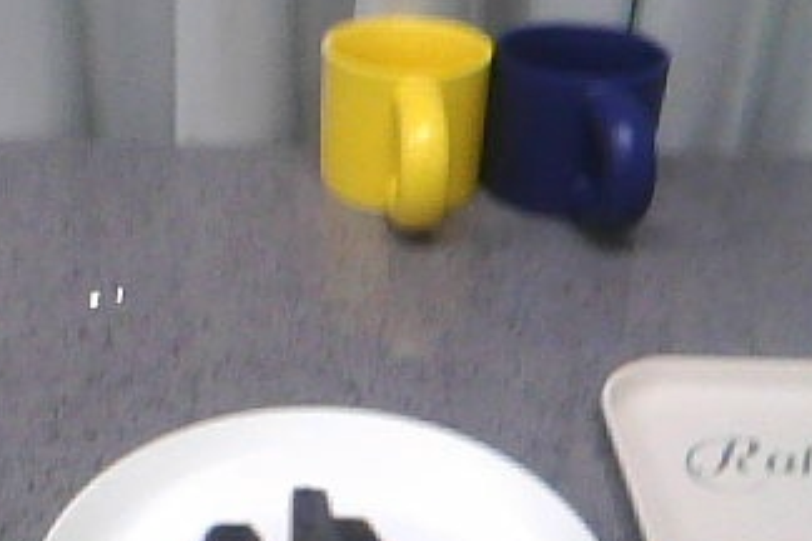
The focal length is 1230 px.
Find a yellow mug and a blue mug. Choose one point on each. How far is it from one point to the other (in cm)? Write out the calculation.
Yellow mug: pixel (427, 108), depth: about 60.0 cm
Blue mug: pixel (577, 88), depth: about 60.3 cm
Offset in the image plane: about 7.4 cm
Depth offset = 60.3 - 60.0 = 0.3 cm
Straight-line distance = sqrt(offset in the image plane^2 + depth offset^2) = sqrt(7.4^2 + 0.3^2) = 7.4 cm
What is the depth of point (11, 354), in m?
0.536
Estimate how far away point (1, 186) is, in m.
0.677
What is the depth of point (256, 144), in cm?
72.7
